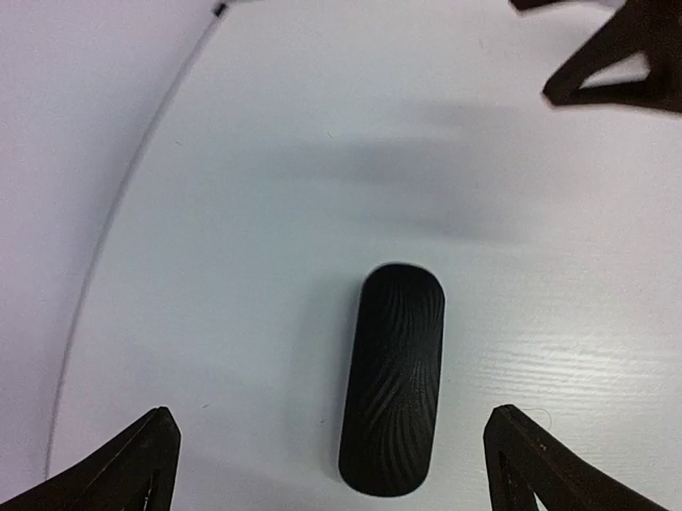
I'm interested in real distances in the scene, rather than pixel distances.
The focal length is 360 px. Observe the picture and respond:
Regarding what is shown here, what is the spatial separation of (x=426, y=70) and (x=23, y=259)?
1.663 feet

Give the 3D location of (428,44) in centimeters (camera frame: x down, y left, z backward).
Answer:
(-27.3, -13.0, -42.0)

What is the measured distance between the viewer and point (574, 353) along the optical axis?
0.239 m

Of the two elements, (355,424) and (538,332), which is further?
(538,332)

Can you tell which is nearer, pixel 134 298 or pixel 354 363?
pixel 354 363

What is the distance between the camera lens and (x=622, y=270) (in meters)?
0.252

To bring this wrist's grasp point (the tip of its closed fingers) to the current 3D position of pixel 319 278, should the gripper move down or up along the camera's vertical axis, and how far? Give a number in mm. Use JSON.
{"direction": "up", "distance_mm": 27}

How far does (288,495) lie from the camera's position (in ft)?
0.811

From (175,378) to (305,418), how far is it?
13.5 centimetres

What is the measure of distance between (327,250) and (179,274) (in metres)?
0.161

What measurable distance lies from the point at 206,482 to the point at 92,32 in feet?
1.655

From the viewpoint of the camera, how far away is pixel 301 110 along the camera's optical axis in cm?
41.5

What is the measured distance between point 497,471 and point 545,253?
9.78 inches

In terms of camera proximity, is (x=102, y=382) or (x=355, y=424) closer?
(x=355, y=424)

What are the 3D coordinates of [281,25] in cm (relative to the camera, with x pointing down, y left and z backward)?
(-37.1, 8.2, -52.0)

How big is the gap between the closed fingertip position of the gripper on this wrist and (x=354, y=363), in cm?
16.0

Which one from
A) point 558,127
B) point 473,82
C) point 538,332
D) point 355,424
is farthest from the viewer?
point 473,82

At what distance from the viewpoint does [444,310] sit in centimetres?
27.3

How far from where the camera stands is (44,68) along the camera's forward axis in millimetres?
271

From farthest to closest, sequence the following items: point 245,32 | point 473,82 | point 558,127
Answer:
point 245,32
point 473,82
point 558,127

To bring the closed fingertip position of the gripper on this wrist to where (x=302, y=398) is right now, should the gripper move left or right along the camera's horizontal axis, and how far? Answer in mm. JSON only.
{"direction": "left", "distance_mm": 24}

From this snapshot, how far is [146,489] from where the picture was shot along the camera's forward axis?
0.249ft

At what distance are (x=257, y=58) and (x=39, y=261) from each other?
40.9 cm

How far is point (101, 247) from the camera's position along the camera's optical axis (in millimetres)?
391

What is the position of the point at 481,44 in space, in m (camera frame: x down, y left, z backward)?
(-0.272, -0.199, -0.401)

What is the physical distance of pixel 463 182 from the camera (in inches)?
12.81

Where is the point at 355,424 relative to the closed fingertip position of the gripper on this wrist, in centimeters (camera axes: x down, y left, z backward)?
(6.8, -1.7, -13.8)
